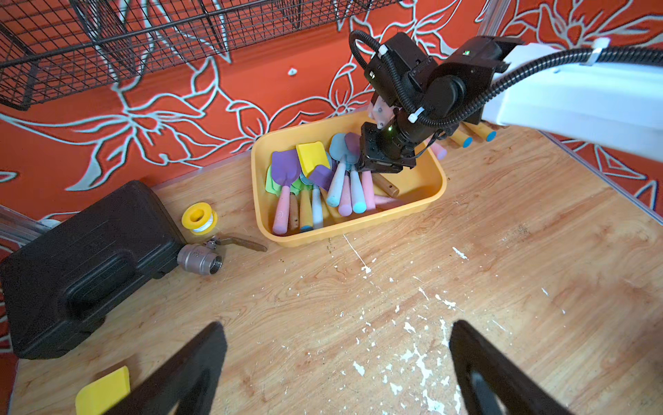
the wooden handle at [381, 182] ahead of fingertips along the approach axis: 38.8 cm
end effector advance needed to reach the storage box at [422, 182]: 39.6 cm
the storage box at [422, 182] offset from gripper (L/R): right 18.6 cm
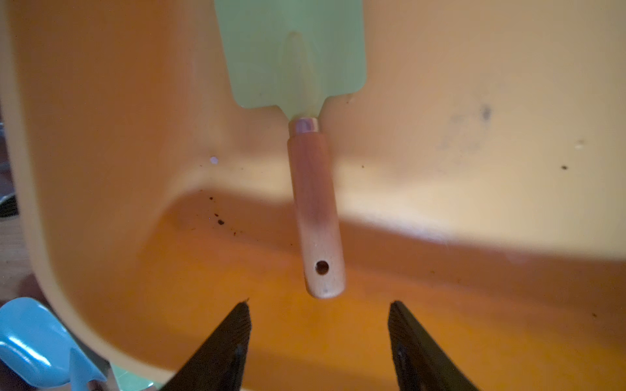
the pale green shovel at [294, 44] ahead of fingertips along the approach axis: 7.3 cm
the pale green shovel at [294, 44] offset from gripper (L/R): left 1.2 cm
